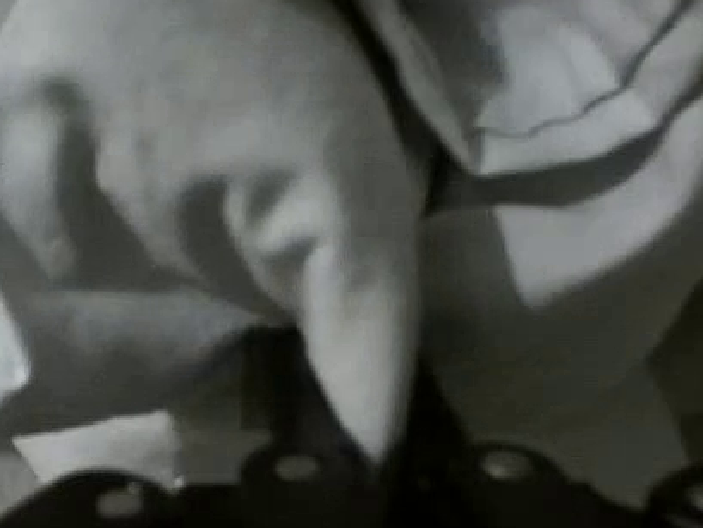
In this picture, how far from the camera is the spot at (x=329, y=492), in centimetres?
It's about 12.5 cm away.

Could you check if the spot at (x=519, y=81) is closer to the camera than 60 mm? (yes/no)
No

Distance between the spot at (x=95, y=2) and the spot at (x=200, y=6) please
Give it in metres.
I'd say 0.011 m.

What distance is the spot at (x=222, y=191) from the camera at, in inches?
About 5.4 in.

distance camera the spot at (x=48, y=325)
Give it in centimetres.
14.7 cm, roughly.

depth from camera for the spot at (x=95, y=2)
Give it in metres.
Estimated at 0.134 m.

